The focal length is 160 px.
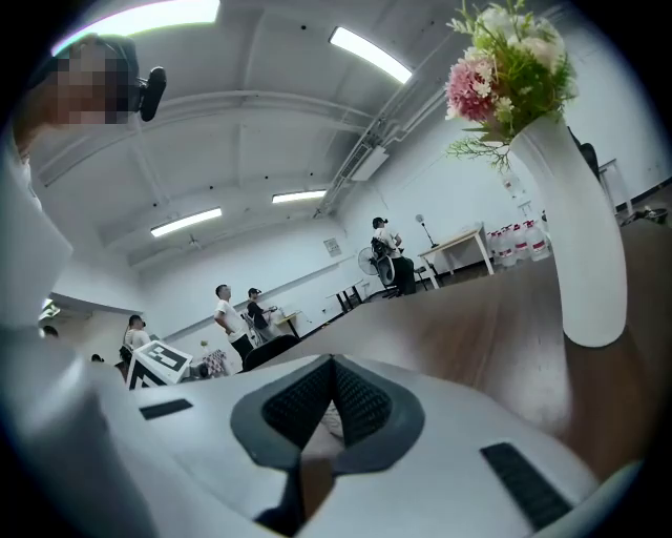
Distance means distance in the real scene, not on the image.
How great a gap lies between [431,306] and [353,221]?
426.5cm

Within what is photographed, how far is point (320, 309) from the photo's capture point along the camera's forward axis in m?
4.045

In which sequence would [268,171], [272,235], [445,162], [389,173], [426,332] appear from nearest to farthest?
[426,332], [445,162], [268,171], [389,173], [272,235]

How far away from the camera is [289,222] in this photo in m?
4.129

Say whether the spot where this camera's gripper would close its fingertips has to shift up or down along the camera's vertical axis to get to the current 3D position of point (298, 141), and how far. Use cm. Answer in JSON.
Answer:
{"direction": "up", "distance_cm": 240.8}

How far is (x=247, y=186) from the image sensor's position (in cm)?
260.8

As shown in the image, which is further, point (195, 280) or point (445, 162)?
point (195, 280)

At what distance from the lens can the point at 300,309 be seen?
380.8cm

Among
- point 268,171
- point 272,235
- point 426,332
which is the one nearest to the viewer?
point 426,332

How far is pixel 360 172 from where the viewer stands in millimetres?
3023

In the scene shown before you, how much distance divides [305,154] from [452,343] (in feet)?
11.561

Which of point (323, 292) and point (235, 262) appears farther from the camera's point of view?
point (323, 292)

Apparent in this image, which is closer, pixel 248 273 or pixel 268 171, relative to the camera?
pixel 268 171

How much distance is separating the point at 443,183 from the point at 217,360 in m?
5.317

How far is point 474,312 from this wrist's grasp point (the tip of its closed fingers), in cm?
36.9

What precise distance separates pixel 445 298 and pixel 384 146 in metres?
3.251

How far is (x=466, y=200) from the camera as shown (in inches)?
82.34

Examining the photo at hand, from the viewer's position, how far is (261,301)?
11.258 feet

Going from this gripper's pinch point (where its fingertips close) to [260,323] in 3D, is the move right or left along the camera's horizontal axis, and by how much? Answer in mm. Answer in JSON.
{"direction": "left", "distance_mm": 1552}

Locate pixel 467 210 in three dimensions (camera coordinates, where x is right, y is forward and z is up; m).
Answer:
(2.255, 2.143, 1.104)

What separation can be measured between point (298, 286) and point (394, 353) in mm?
3741

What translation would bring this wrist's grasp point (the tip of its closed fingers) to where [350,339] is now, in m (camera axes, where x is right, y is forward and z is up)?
(0.059, 0.437, -0.178)

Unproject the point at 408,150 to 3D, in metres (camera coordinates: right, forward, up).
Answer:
(1.443, 2.494, 2.453)

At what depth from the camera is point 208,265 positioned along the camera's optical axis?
9.776ft

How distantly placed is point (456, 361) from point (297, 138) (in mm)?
3307

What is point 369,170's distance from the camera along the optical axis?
3.032 metres

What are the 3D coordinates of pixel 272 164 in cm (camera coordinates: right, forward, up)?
(-117.2, 248.7, 205.9)
